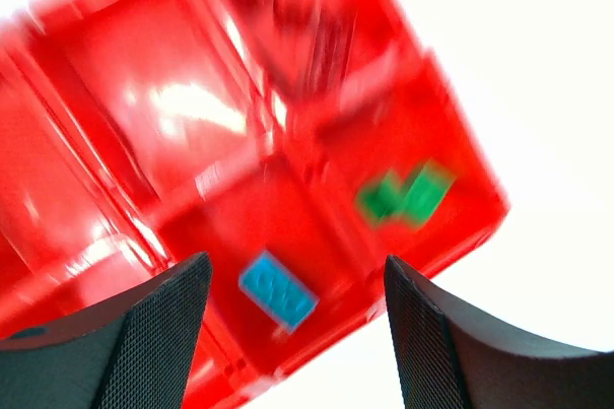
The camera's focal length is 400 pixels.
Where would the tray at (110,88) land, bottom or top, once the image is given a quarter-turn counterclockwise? bottom
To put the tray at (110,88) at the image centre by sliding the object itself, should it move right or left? right
